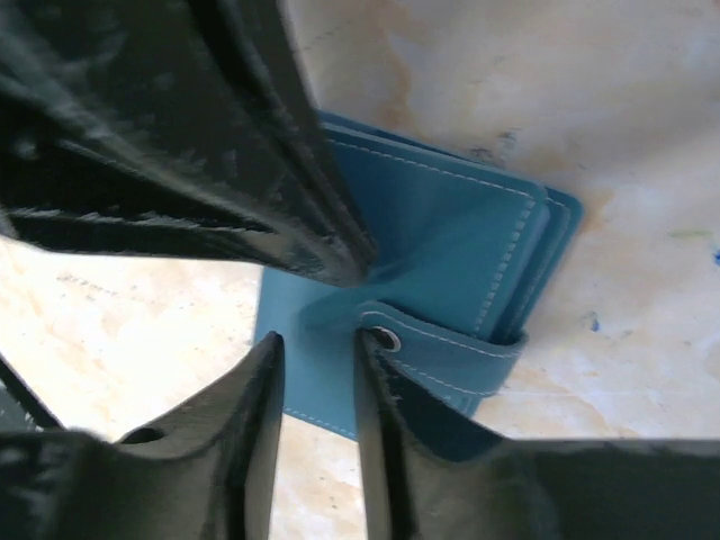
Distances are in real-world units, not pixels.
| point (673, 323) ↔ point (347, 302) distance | 4 inches. |
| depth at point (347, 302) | 6 inches. |
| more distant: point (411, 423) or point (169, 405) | Point (169, 405). |
